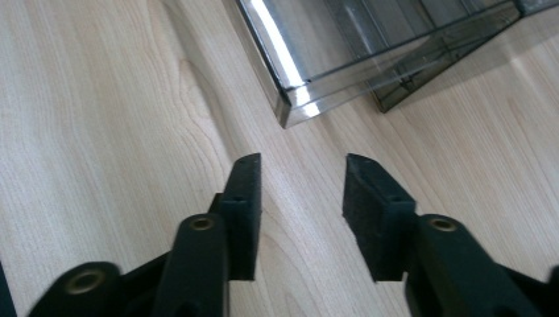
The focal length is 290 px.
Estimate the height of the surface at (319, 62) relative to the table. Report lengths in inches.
It's 0.0 inches up.
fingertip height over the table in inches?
The drop is 2.9 inches.
